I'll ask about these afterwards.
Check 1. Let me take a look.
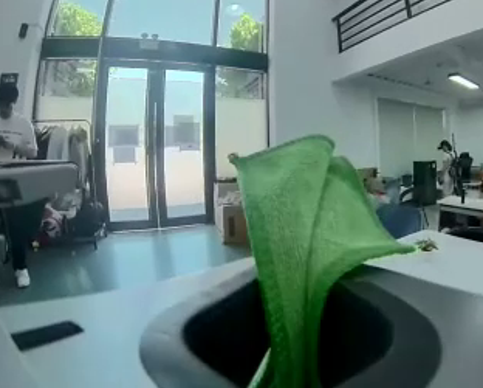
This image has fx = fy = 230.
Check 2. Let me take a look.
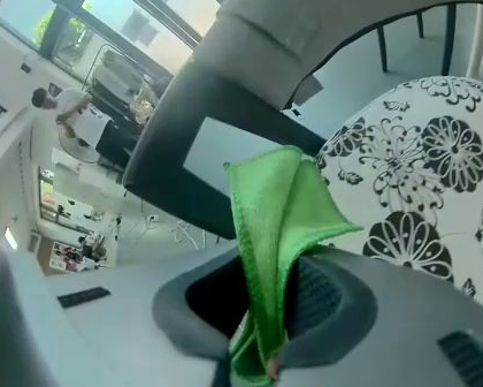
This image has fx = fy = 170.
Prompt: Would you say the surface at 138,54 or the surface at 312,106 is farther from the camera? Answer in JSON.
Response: {"result": "surface at 138,54"}

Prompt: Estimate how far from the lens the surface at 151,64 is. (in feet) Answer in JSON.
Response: {"result_ft": 7.0}

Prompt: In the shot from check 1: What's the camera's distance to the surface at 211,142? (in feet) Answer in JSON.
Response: {"result_ft": 11.2}

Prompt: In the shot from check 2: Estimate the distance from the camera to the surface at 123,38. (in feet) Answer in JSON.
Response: {"result_ft": 5.7}

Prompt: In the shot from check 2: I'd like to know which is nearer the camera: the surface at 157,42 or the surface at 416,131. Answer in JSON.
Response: {"result": "surface at 416,131"}

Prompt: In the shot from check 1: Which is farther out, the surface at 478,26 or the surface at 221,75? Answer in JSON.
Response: {"result": "surface at 221,75"}

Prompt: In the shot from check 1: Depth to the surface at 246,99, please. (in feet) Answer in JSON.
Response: {"result_ft": 11.3}

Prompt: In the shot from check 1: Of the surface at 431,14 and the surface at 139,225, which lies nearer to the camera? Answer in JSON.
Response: {"result": "surface at 431,14"}

